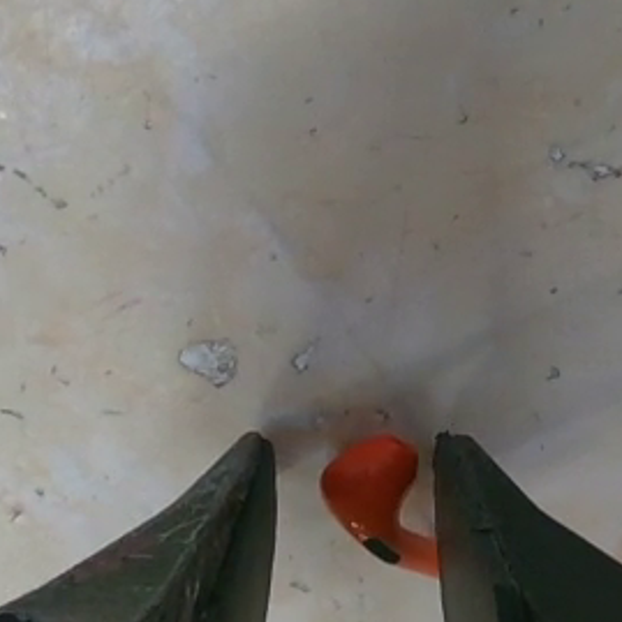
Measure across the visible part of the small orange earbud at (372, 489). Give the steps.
Physical size ≈ 2.2 cm
Edges: (362, 440), (388, 563)
Size in the image = √((388 - 362)² + (563 - 440)²) = 126 px
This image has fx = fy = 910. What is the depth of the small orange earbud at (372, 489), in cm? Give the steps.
Distance from the camera = focal length · physical size / size in the image = 910 · 2.2 / 126 = 15.9 cm
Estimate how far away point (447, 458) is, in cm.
12.8
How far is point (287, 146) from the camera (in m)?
0.128
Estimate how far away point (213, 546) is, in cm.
9.6
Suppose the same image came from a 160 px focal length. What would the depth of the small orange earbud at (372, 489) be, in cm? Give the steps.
Distance from the camera = focal length · physical size / size in the image = 160 · 2.2 / 126 = 2.8 cm
